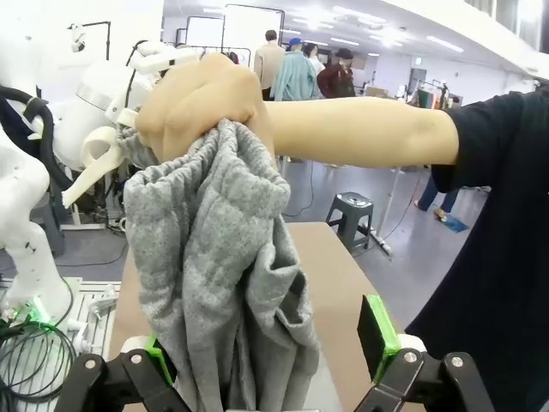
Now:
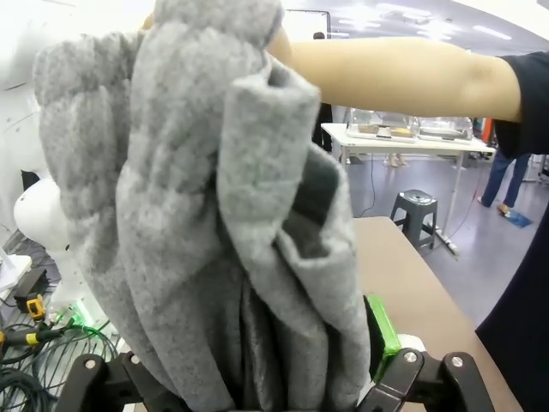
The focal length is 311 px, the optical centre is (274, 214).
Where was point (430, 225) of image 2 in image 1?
[365, 226]
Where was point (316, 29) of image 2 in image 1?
[269, 27]
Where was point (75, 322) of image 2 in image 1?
[31, 318]
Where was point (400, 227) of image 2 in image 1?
[335, 227]
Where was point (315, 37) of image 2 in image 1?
[267, 35]
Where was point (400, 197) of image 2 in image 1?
[337, 199]
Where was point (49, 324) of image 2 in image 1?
[7, 320]
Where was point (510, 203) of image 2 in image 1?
[447, 208]
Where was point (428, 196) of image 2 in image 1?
[364, 199]
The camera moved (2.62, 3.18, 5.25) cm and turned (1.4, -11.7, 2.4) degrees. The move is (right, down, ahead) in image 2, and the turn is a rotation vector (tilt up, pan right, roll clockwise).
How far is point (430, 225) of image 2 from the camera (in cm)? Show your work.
Same point in image 1: (365, 226)
Lens distortion: too large to triangulate
Estimated depth ~ 219.2 cm
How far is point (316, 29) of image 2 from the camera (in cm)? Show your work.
Same point in image 1: (269, 27)
Lens distortion: too large to triangulate
Estimated depth ~ 382.9 cm
